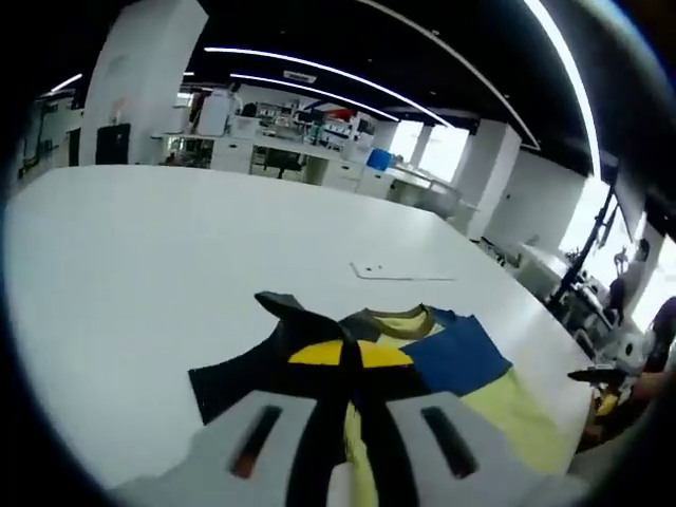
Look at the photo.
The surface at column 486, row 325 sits 393 mm from the camera.
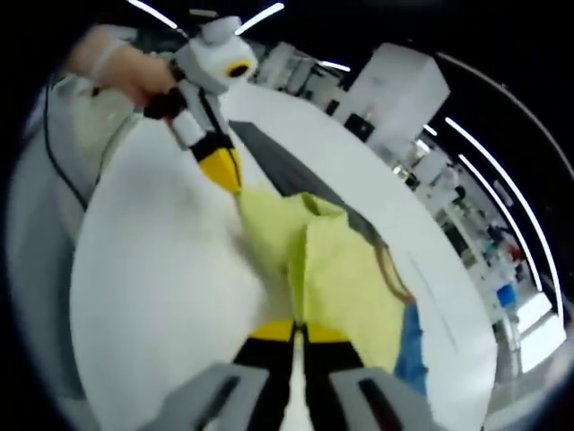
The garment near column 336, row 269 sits 242 mm from the camera.
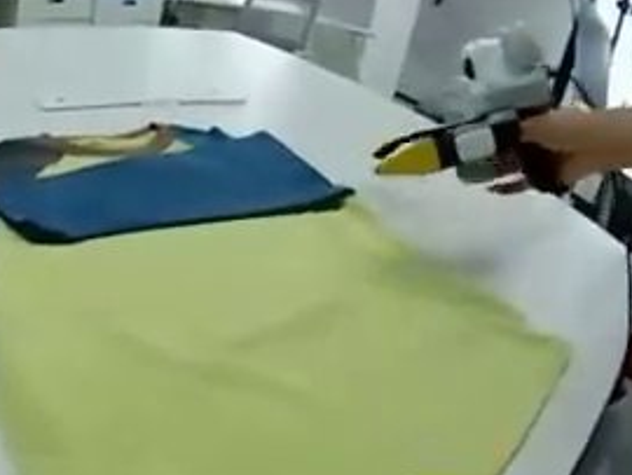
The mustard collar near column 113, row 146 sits 426 mm from the camera.
